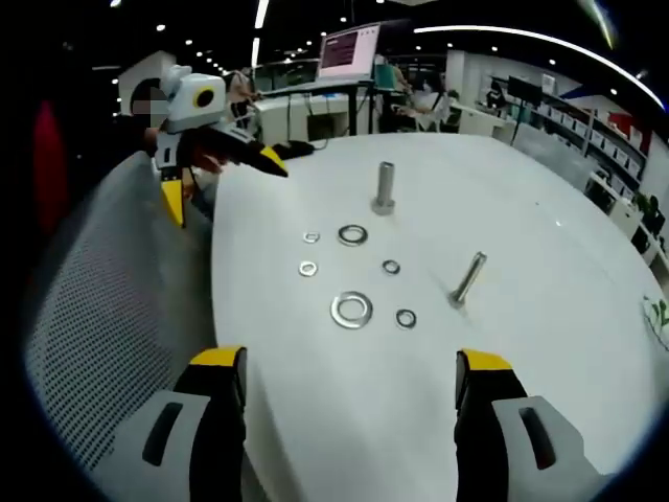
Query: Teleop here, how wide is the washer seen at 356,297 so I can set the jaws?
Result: 0.036 metres
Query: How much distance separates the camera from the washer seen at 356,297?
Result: 0.195 metres
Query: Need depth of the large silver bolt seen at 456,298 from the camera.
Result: 0.185 metres
